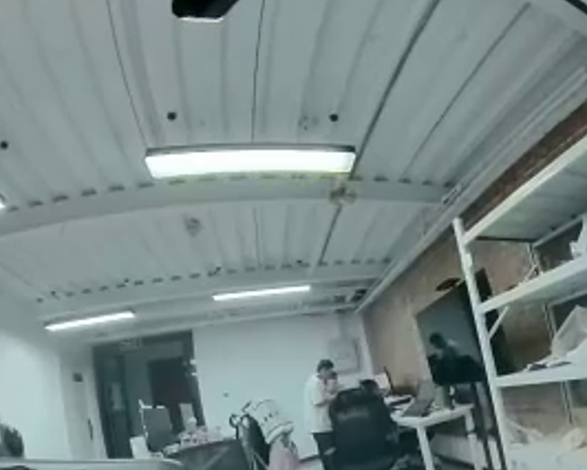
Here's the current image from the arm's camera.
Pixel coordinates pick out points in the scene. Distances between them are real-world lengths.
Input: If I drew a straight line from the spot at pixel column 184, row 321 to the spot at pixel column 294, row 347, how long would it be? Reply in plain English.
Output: They're about 1.75 m apart.
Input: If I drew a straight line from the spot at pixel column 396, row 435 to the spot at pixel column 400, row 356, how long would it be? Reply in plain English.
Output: They're about 1.69 m apart.
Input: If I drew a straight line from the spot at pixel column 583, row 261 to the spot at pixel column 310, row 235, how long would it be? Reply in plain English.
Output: They're about 3.04 m apart.
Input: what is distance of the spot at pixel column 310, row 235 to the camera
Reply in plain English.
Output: The spot at pixel column 310, row 235 sits about 3.79 m away.
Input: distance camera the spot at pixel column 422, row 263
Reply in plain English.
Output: Around 3.41 m.
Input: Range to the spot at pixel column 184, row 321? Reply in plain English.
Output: 5.41 m from the camera.
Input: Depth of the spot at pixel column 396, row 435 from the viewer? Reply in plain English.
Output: The spot at pixel column 396, row 435 sits about 2.40 m away.
